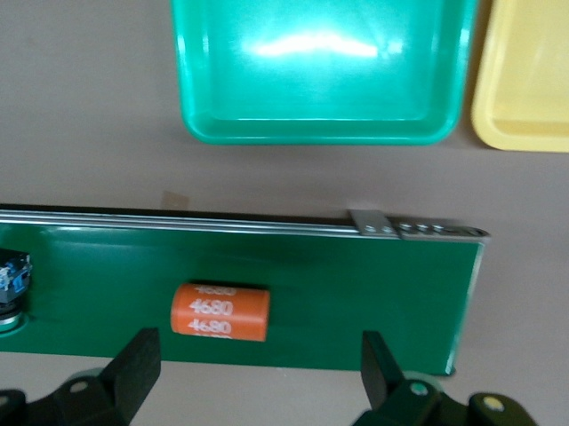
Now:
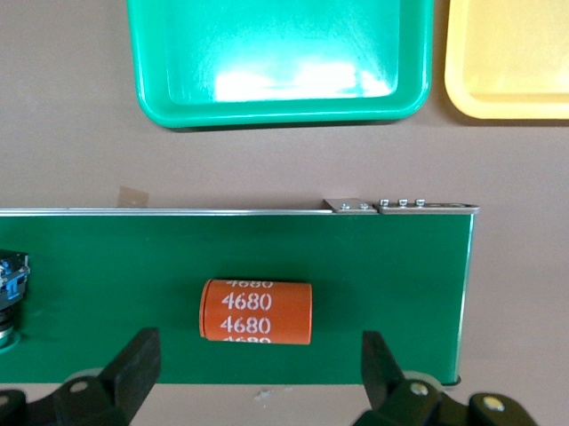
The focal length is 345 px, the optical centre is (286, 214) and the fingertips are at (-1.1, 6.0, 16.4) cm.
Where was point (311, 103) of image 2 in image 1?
[343, 126]
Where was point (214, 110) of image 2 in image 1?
[255, 130]
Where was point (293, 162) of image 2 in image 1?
[324, 176]
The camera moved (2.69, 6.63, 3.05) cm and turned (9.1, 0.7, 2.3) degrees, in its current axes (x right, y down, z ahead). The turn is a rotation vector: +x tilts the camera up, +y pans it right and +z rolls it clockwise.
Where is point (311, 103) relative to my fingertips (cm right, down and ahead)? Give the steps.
Same point in image 1: (343, 126)
Lens distortion: small
Corrected for the turn = (343, 126) rotated by (-9.1, -0.7, -2.3) degrees = (335, 181)
Parallax in y = 181 − 103 = 78 px
Pixels from centre = 181 − 214 = -33 px
Depth = (focal length × move down − pixels from centre × move ahead) / parallax = (345 × 6.63 − (-33) × 3.05) / 78 = (2287.35 − (-100.65)) / 78 = 2388 / 78 = 30.6 cm
Right of the camera = (x − centre x) × depth / focal length = (311 − 286) × 30.6 / 345 = 2.2 cm
Down from the camera = (y − centre y) × depth / focal length = (103 − 214) × 30.6 / 345 = -9.8 cm
From the fingertips = (right, down, depth) − fingertips = (2.2, -9.8, 30.6) − (-1.1, 6.0, 16.4) = (3.3, -15.8, 14.2) cm
Between the fingers? no
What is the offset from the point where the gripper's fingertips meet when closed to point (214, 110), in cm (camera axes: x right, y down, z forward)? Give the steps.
Same point in image 1: (255, 130)
Lens distortion: small
Corrected for the turn = (255, 130) rotated by (-9.1, -0.7, -2.3) degrees = (249, 188)
Parallax in y = 188 − 110 = 78 px
Pixels from centre = 188 − 214 = -26 px
Depth = (focal length × move down − pixels from centre × move ahead) / parallax = (345 × 6.63 − (-26) × 3.05) / 78 = (2287.35 − (-79.3)) / 78 = 2366.65 / 78 = 30.3 cm
Right of the camera = (x − centre x) × depth / focal length = (214 − 286) × 30.3 / 345 = -6.3 cm
Down from the camera = (y − centre y) × depth / focal length = (110 − 214) × 30.3 / 345 = -9.1 cm
From the fingertips = (right, down, depth) − fingertips = (-6.3, -9.1, 30.3) − (-1.1, 6.0, 16.4) = (-5.2, -15.1, 13.9) cm
Between the fingers? no
